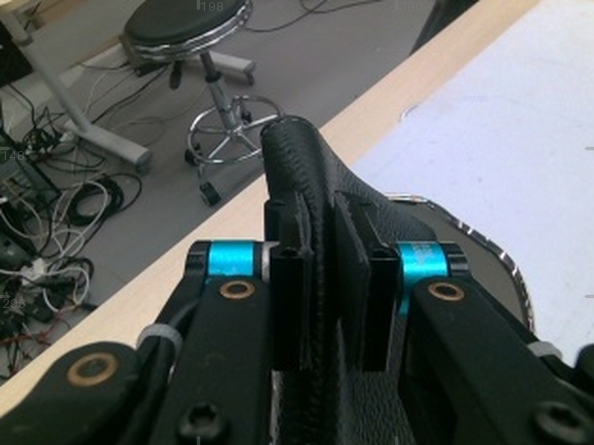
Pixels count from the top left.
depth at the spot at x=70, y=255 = 1.2 m.
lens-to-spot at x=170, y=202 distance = 1.3 m.
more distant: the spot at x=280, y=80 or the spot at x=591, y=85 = The spot at x=280, y=80.
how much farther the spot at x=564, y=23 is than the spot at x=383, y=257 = 0.4 m.
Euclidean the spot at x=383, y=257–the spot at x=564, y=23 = 0.5 m.
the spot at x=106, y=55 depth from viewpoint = 2.0 m.
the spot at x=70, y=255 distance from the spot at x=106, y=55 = 1.3 m.
